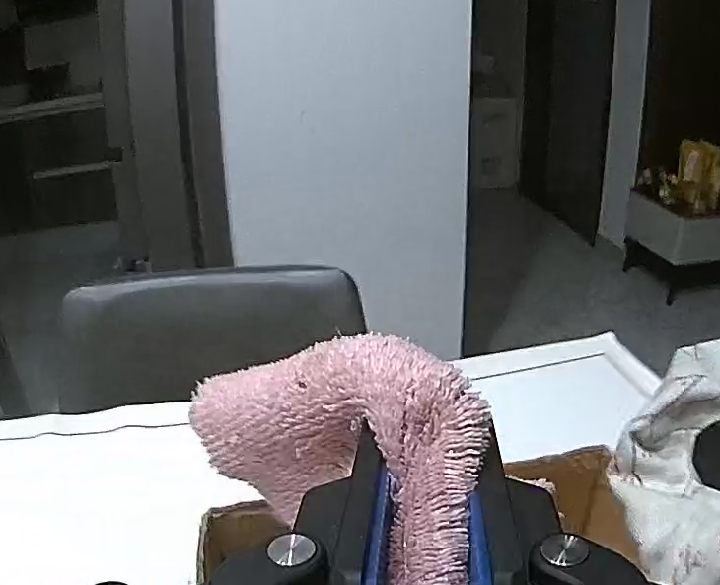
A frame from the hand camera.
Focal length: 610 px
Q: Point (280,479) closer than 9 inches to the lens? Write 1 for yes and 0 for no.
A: 1
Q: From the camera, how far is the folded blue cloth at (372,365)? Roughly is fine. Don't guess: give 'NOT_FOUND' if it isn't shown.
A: NOT_FOUND
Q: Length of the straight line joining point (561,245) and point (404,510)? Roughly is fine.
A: Best guess: 116 inches.
